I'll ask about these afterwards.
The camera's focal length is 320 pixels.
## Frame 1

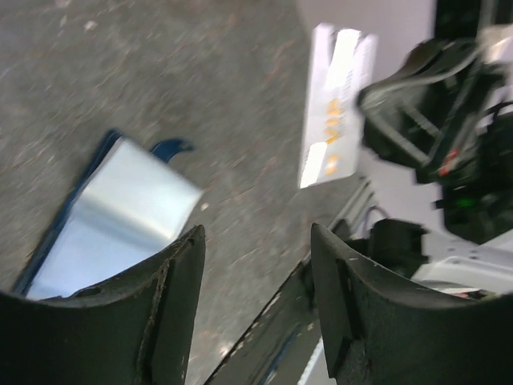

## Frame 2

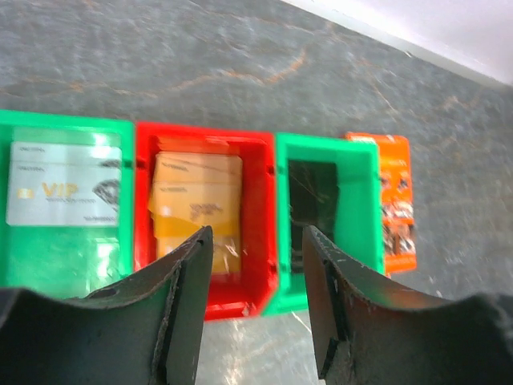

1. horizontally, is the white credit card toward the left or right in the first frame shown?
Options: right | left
right
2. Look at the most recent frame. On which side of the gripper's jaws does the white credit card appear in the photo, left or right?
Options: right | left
left
